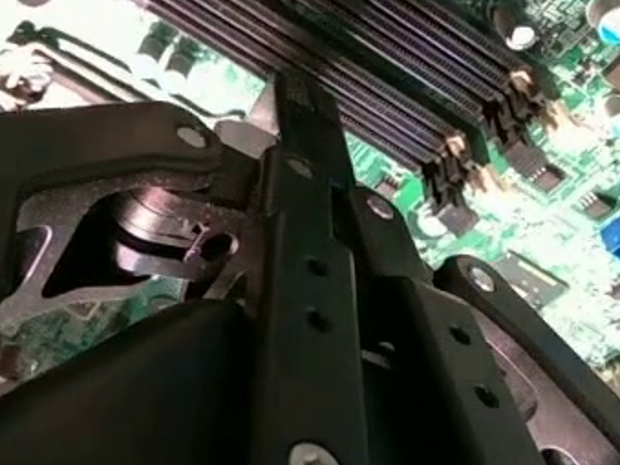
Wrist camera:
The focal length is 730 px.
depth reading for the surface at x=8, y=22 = 15.9 centimetres
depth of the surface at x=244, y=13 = 15.0 centimetres
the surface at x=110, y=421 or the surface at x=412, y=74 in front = the surface at x=110, y=421
